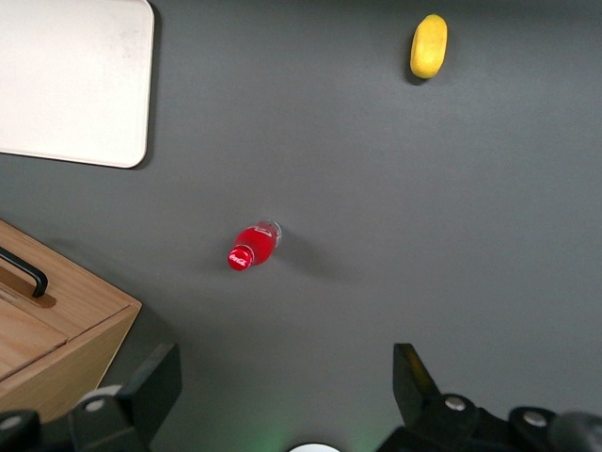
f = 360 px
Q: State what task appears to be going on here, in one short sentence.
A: A robot gripper seems to be positioned over a tabletop with a few objects, possibly to pick one up, but it isn't holding anything yet.
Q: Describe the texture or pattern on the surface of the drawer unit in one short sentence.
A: It has a light brown wood-grain finish.
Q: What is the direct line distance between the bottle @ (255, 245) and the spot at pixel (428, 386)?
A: 37.8 cm.
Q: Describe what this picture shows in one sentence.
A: A grey surface seen from above holds a small red bottle, a yellow oblong object, a pale flat panel with rounded corners and a wooden drawer unit with a black handle, with dark gripper fingers at the bottom edge.
